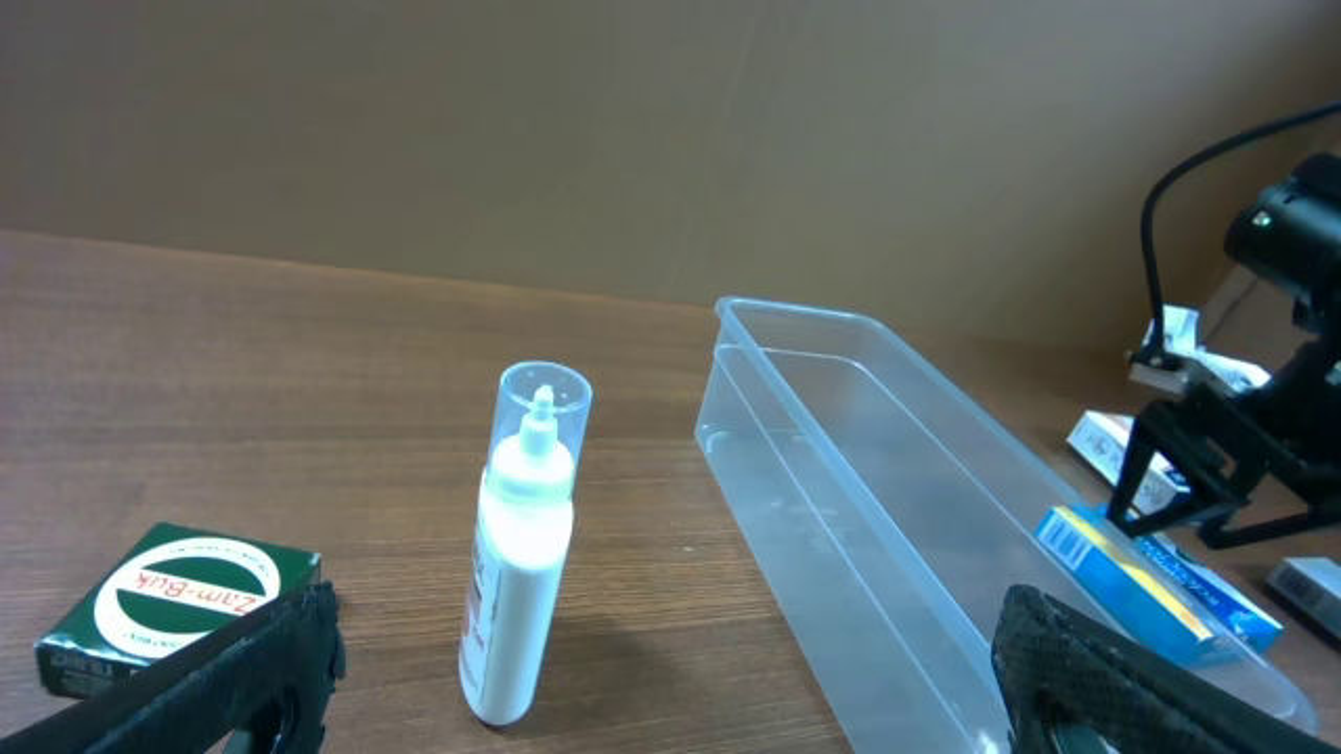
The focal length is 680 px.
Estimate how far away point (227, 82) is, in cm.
47.1
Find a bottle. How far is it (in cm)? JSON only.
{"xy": [524, 520], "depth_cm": 21.5}
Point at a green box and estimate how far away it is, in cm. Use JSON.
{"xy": [193, 577], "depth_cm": 25.3}
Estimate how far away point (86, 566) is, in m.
0.274
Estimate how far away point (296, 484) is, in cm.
34.3
